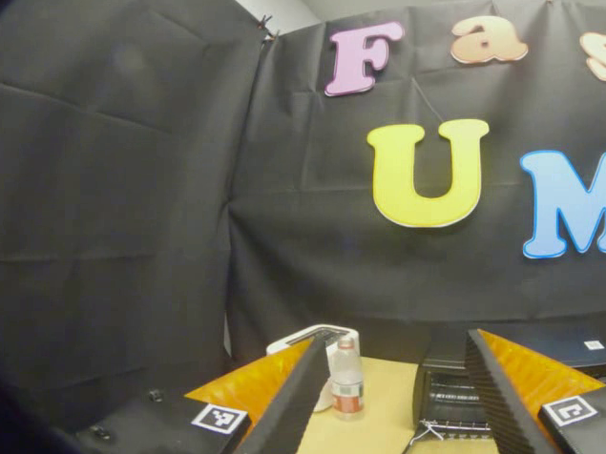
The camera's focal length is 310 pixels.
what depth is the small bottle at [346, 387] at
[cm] 52.2
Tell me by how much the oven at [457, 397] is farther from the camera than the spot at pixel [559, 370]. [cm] 37.8
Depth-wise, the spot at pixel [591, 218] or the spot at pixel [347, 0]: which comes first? spot at pixel [591, 218]
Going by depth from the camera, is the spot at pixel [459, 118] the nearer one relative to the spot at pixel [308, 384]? No
